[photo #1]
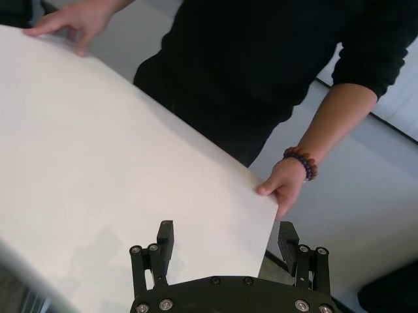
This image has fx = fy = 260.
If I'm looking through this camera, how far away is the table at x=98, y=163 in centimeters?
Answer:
about 30 cm
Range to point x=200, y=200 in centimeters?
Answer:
about 36 cm
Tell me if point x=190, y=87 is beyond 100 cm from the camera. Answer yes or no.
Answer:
no
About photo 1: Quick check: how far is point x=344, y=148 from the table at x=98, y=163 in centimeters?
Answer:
about 127 cm
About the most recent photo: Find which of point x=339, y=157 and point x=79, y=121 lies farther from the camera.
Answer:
point x=339, y=157
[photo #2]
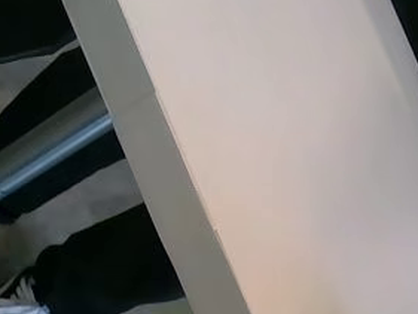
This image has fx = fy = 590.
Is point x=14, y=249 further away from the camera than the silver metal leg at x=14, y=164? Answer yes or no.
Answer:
yes
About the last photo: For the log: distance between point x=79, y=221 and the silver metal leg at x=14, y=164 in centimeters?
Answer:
about 83 cm
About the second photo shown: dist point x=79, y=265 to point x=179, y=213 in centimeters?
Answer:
about 76 cm
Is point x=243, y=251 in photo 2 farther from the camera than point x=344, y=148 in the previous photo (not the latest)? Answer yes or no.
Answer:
no
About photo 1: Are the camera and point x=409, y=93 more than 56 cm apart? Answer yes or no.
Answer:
yes
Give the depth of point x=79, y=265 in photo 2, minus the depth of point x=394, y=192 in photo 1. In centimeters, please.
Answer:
-39 cm
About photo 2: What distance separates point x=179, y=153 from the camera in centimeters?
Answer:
about 15 cm
